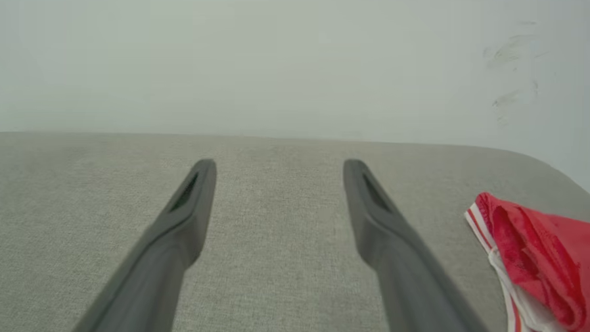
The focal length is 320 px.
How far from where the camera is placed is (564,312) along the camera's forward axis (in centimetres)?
20.1

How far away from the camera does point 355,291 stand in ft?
0.822

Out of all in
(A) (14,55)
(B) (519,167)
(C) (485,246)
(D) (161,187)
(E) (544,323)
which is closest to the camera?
(E) (544,323)

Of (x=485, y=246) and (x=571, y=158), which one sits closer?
(x=485, y=246)

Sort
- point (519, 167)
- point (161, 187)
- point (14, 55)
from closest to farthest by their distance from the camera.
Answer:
1. point (161, 187)
2. point (519, 167)
3. point (14, 55)

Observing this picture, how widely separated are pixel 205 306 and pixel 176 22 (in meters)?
0.558

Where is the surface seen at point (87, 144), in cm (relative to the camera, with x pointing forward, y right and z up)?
(48.9, -33.3, 3.5)

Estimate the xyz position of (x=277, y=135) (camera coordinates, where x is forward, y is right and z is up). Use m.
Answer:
(0.699, -0.039, 0.067)

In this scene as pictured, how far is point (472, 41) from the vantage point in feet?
1.909

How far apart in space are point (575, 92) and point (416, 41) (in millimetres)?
318

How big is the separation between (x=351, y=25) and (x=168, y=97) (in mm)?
405

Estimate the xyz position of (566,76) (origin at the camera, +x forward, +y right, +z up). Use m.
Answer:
(0.595, 0.499, 0.165)

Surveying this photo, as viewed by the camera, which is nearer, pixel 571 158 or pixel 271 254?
pixel 271 254

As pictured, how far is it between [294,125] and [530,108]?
0.459m

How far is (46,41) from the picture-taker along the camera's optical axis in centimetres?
64.1

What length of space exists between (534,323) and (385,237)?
0.218m

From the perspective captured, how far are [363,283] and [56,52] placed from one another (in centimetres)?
77.6

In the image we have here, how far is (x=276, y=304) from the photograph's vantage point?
23.9 cm

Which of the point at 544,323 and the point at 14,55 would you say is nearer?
the point at 544,323

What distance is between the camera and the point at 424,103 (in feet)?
2.111

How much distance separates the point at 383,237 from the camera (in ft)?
0.260

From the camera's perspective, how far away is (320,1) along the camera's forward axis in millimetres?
568

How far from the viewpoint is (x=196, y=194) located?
90mm
